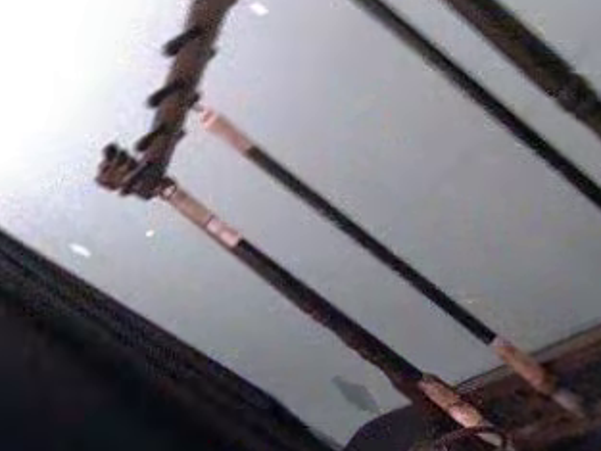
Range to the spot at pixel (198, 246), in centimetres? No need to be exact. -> 89
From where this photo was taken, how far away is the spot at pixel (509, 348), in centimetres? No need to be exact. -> 38
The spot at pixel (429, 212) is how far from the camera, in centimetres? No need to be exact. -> 62
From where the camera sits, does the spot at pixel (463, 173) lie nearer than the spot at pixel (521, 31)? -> no
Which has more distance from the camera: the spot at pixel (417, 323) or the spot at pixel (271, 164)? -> spot at pixel (417, 323)
